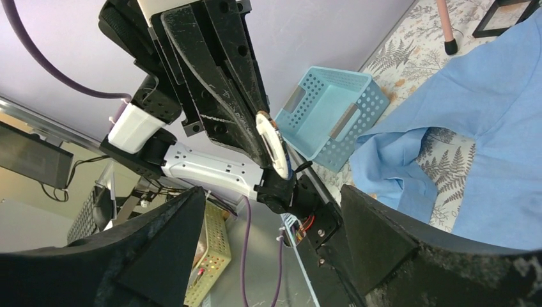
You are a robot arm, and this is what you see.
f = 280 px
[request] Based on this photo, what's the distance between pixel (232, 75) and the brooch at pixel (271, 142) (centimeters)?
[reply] 6.6 cm.
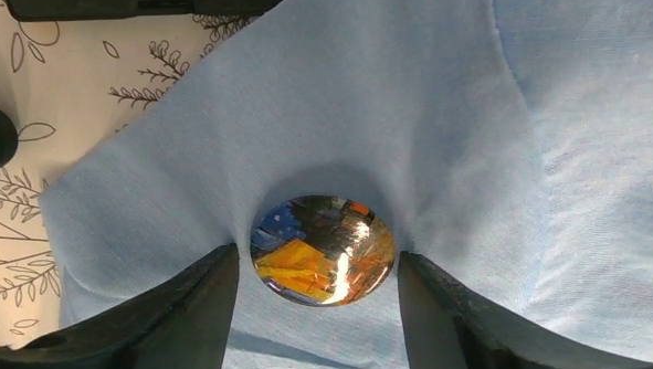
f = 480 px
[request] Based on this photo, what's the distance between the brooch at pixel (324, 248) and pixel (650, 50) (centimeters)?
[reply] 9.0 cm.
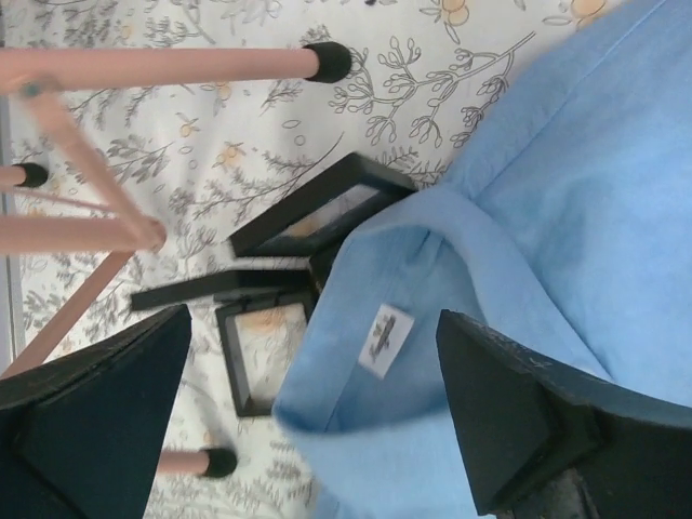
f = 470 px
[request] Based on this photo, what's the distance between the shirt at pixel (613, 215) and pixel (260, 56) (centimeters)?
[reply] 16.6 cm.
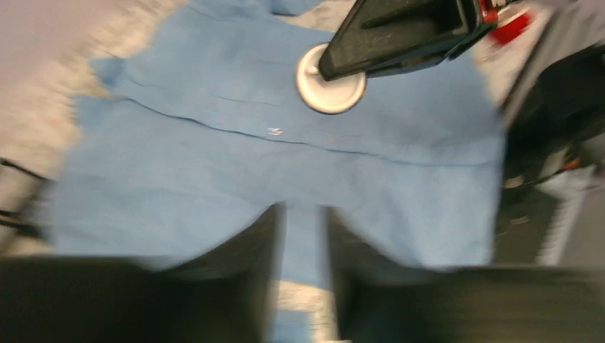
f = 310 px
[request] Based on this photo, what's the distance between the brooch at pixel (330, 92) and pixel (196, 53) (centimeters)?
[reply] 45.4 cm.
